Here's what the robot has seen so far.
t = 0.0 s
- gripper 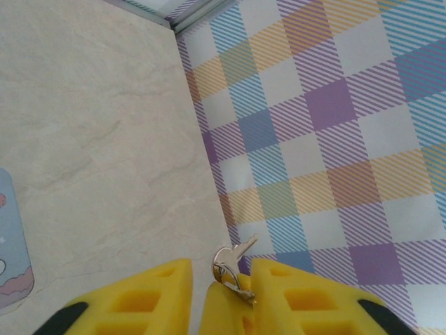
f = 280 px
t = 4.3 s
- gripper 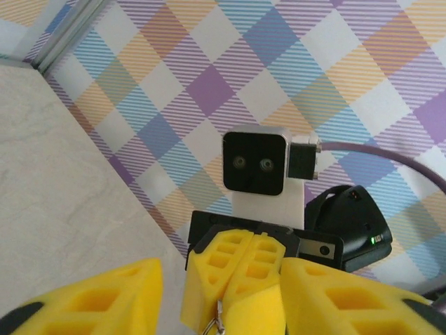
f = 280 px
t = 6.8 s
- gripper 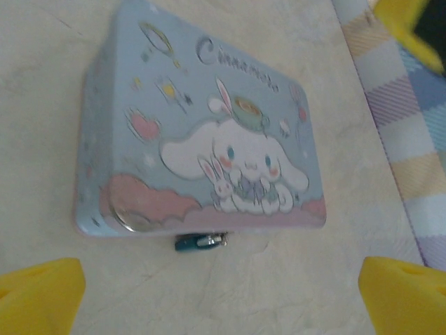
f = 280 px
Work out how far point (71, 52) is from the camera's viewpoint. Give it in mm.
Approx. 196 mm
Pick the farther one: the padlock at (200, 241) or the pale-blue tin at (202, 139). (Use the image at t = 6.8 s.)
The padlock
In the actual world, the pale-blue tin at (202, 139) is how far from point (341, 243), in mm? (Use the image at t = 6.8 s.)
Approx. 301 mm
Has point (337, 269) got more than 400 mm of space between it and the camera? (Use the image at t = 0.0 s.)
Yep
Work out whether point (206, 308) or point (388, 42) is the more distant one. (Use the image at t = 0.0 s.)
Point (388, 42)
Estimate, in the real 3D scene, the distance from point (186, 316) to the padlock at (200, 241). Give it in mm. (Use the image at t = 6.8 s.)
Approx. 59 mm
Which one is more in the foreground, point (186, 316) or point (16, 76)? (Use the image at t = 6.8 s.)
Point (16, 76)
